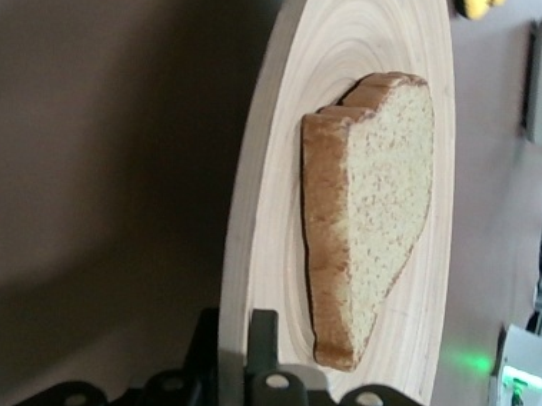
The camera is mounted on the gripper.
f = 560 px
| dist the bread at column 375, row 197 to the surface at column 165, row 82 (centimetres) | 9.3 |
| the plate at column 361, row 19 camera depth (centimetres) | 21.9 |
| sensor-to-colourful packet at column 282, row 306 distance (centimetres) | No colourful packet in view. |
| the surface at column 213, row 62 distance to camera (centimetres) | 23.5 |
